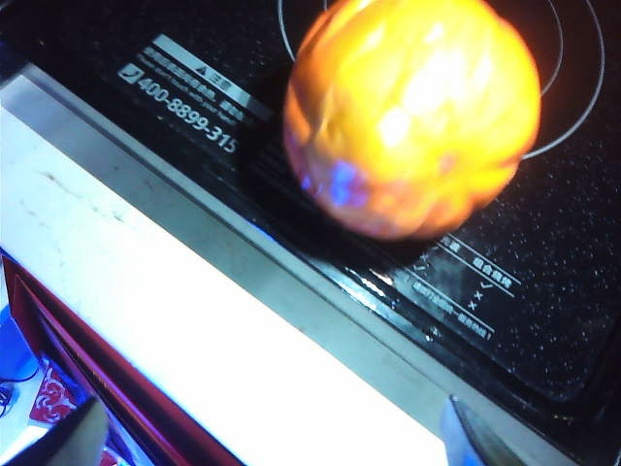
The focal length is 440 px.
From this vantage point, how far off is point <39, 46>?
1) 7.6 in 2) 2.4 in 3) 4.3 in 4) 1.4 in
1
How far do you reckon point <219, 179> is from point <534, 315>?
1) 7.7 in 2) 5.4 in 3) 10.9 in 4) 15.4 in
2
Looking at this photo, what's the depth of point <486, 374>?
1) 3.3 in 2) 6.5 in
2
